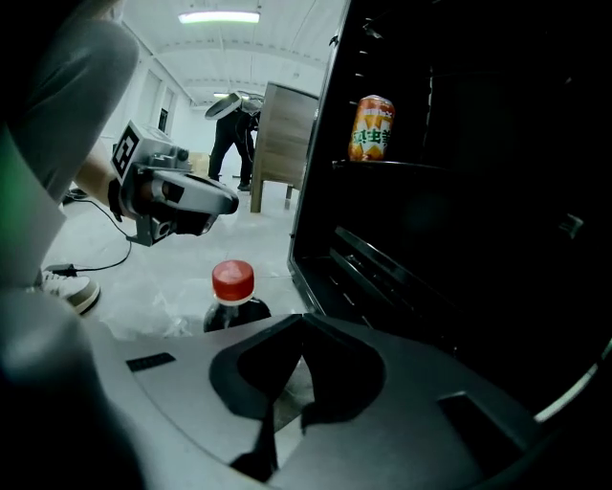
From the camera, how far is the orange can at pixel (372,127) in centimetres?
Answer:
17.0 cm
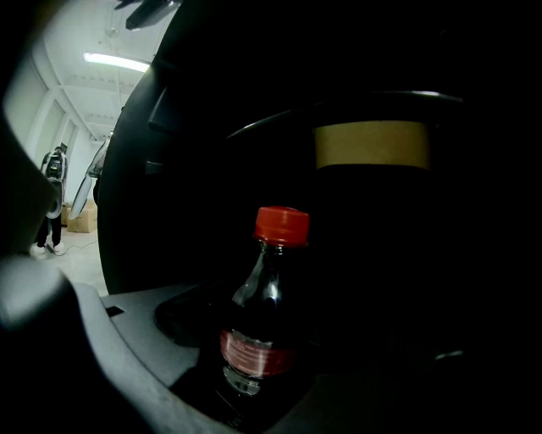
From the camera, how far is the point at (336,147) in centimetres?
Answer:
9.8 cm
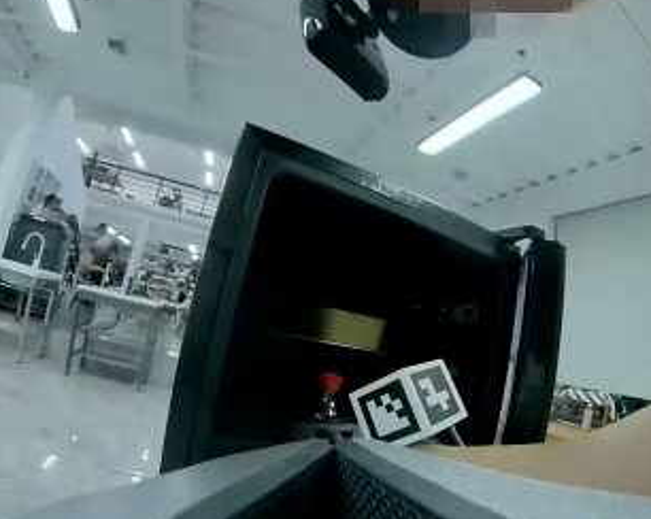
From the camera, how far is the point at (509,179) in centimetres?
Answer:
348.9 cm
